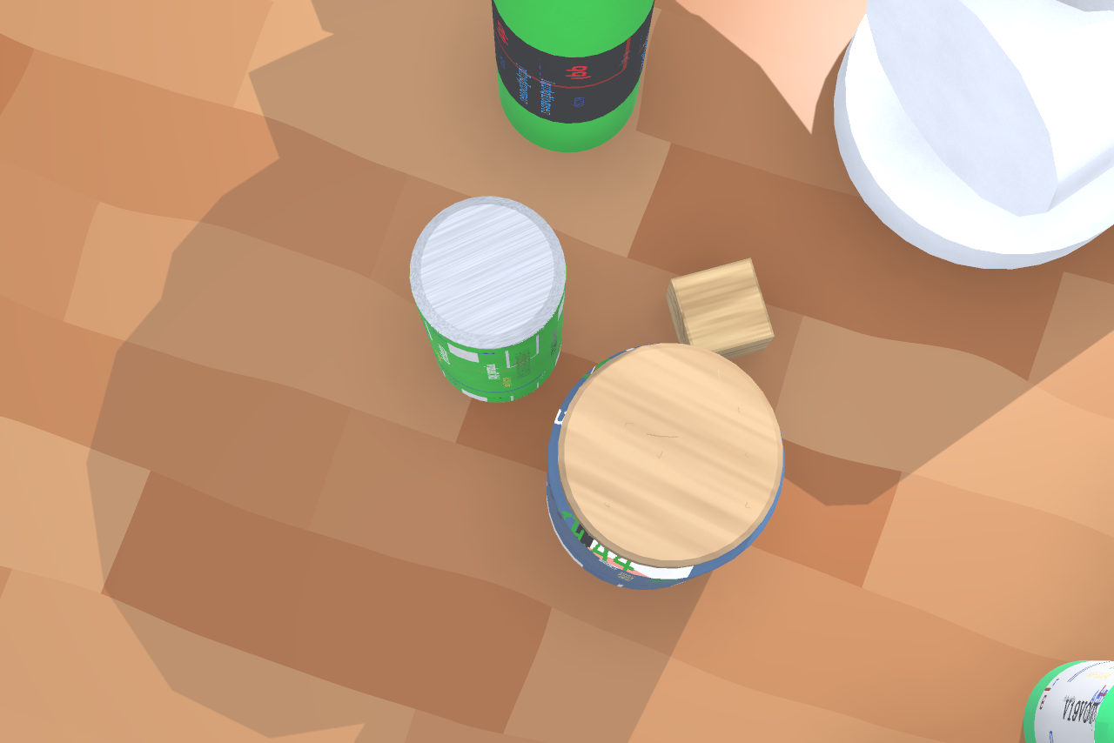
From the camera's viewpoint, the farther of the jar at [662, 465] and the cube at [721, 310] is the cube.
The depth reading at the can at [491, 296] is 54.7 cm.
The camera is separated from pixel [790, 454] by 67.4 cm.
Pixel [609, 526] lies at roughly 52.4 cm from the camera.
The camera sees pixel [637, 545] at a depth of 52.3 cm.
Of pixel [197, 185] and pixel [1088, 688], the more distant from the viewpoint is pixel [197, 185].
